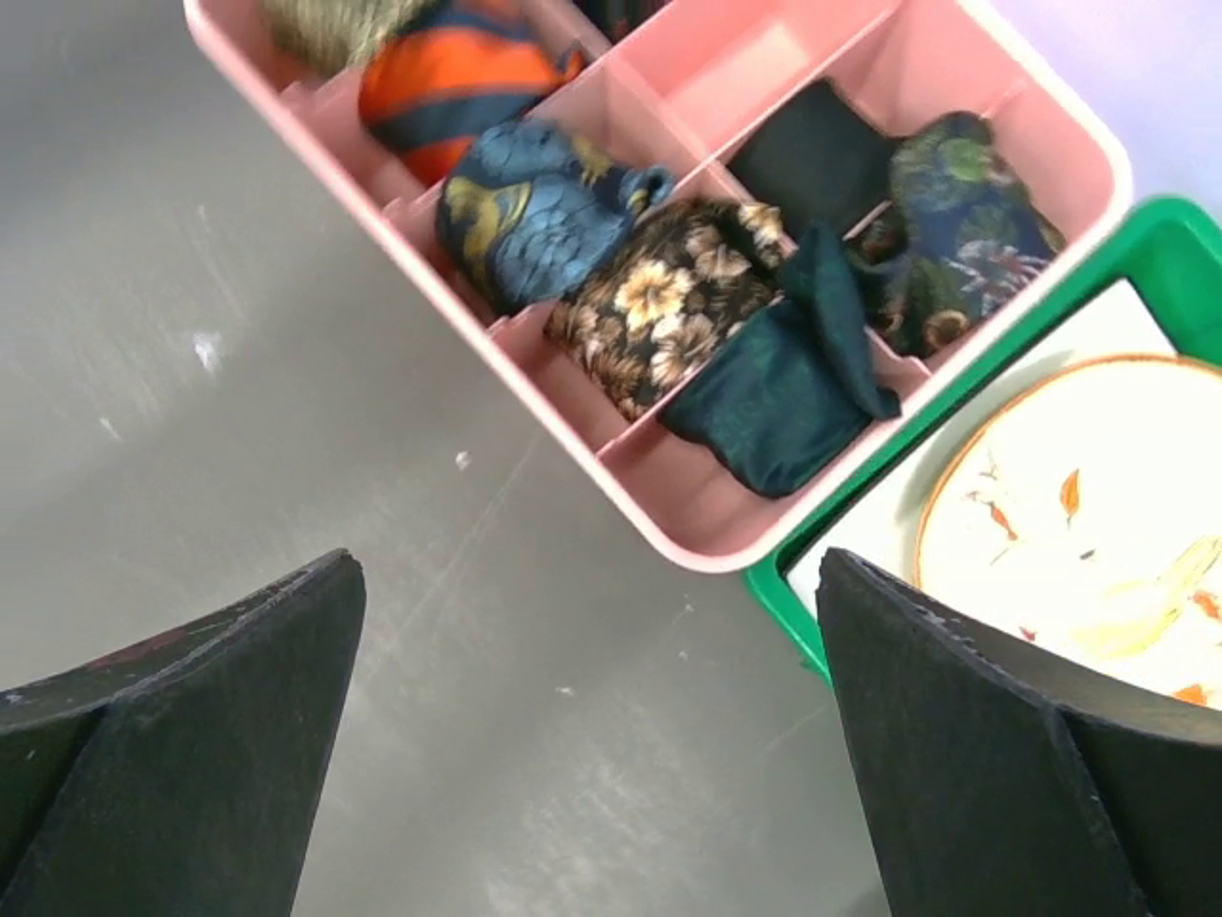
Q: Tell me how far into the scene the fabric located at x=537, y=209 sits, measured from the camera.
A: 0.272 meters or so.
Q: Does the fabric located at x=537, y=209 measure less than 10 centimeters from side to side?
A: yes
